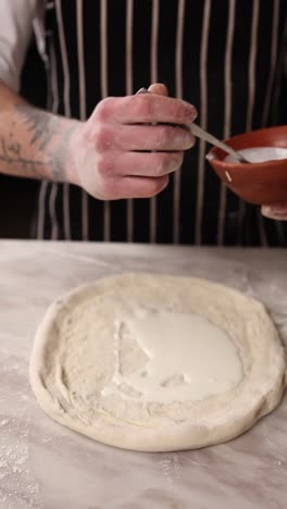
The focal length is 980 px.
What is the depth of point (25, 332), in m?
1.03
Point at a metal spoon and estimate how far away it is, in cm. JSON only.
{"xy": [208, 137], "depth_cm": 97.7}
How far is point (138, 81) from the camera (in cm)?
119.9
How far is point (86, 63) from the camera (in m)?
1.20
